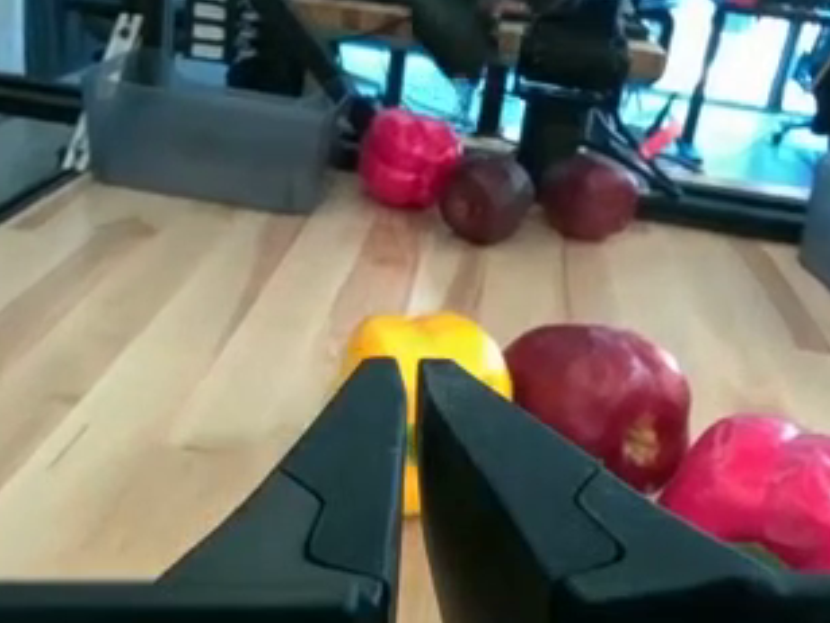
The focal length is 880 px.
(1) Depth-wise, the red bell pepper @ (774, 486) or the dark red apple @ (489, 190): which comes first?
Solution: the red bell pepper
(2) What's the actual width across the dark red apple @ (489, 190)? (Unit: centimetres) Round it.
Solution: 7 centimeters
